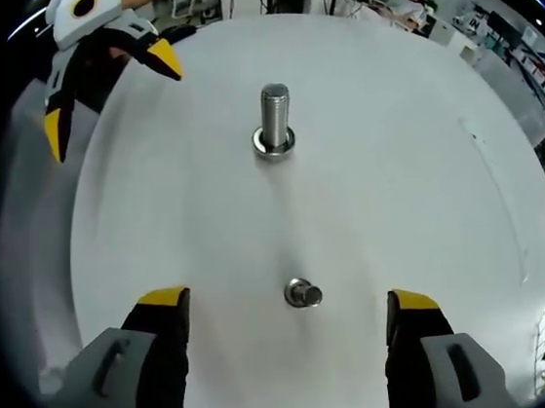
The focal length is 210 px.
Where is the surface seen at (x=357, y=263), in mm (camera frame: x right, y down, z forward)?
(64, 45, 143)

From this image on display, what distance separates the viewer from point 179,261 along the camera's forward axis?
0.474 ft

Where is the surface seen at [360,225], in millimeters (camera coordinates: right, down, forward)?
(70, 17, 154)

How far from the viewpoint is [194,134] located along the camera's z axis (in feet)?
0.63

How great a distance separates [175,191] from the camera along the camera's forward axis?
6.60 inches

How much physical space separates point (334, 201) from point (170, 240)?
0.450 feet

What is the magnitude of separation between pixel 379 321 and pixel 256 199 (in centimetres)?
13.8

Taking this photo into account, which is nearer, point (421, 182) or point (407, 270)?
point (407, 270)

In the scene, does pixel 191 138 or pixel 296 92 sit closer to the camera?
pixel 191 138

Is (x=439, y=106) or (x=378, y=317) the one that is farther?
(x=439, y=106)

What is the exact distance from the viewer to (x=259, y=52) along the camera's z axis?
261 millimetres

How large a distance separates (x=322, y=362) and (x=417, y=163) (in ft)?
0.69

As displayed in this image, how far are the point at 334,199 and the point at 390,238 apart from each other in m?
0.06

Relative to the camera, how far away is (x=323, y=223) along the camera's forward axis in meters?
0.15

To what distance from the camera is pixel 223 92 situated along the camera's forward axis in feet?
0.72

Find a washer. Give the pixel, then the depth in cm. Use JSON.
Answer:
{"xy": [274, 142], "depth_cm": 16.0}

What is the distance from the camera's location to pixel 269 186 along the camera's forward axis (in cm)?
16.8

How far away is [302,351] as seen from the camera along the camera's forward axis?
0.12 metres
